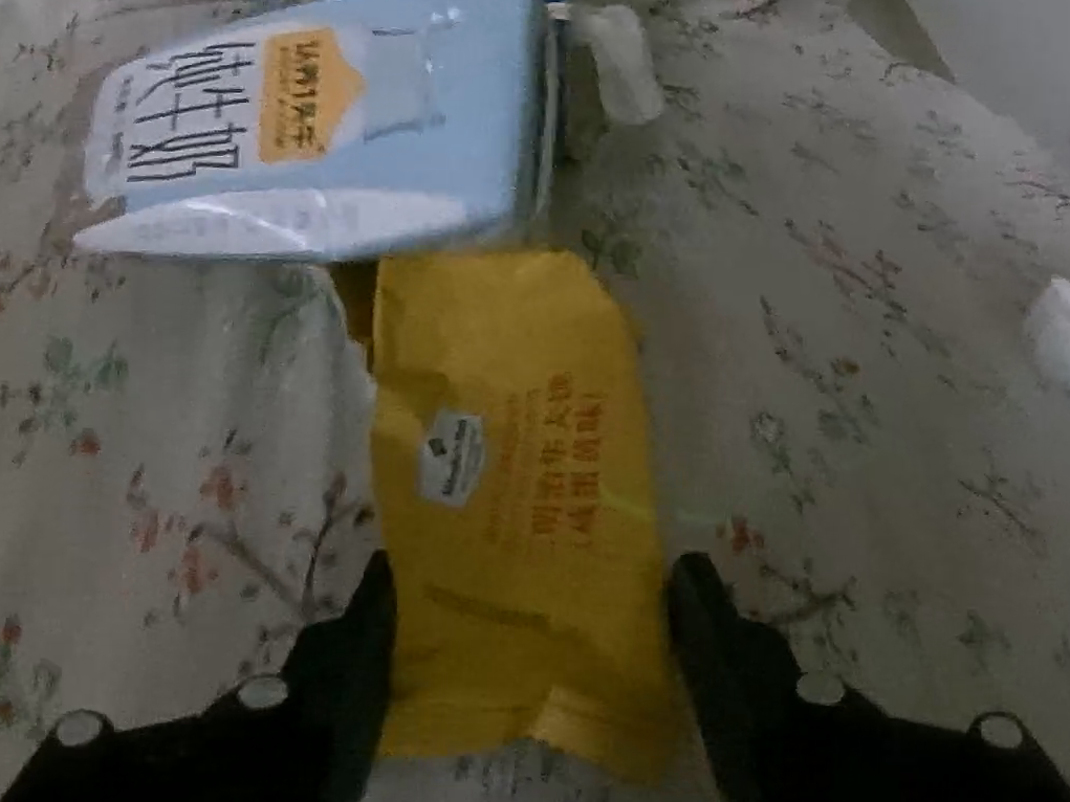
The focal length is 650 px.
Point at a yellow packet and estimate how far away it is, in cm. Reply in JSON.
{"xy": [514, 485], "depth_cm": 12.7}
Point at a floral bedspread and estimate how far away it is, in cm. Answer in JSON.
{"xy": [42, 485], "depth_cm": 11.7}
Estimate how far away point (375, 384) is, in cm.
13.6
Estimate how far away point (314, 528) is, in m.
0.13
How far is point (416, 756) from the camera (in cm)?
10.9
